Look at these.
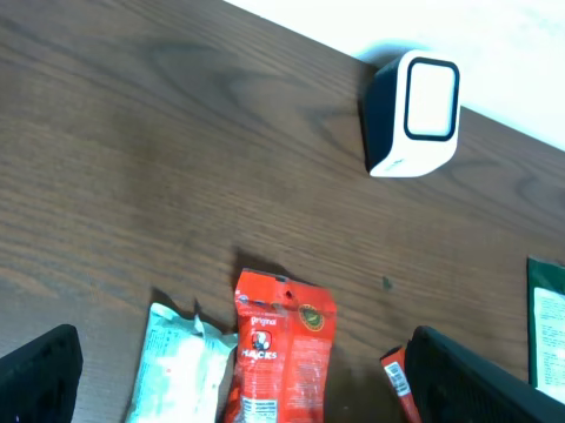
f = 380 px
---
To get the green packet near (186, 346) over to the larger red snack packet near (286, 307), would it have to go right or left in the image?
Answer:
right
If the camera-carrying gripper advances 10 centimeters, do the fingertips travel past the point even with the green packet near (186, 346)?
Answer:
no
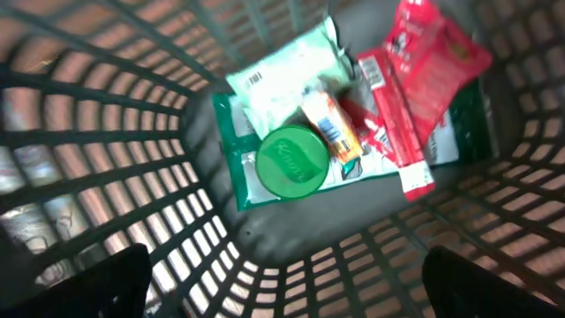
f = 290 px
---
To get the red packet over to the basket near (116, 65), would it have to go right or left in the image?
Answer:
left
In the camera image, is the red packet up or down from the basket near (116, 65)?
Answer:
down
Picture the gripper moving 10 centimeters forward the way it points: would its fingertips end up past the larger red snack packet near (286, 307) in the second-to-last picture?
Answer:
no
